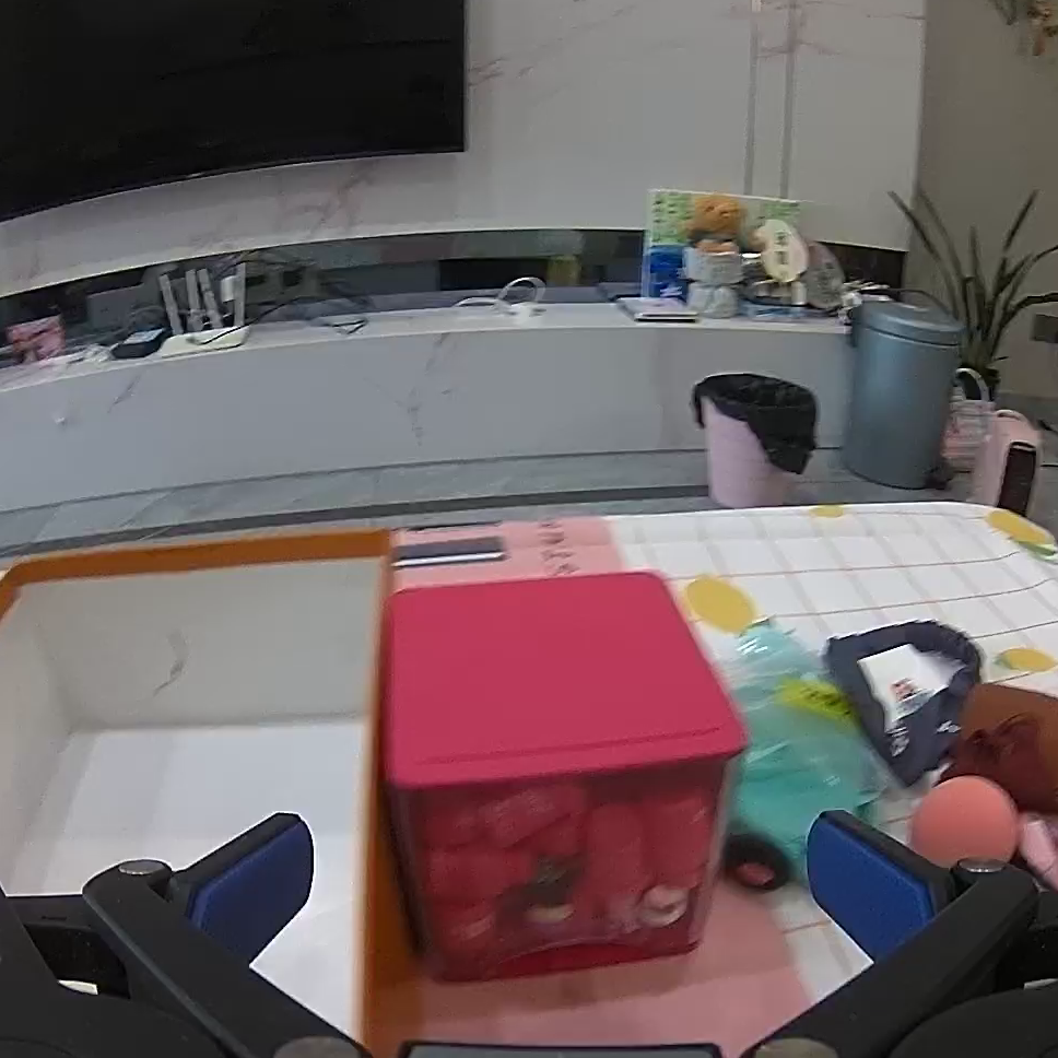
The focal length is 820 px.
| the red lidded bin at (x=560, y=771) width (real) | 11.4 cm. |
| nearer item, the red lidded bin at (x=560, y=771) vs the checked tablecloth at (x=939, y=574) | The red lidded bin. |
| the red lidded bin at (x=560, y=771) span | 16.3 cm. |
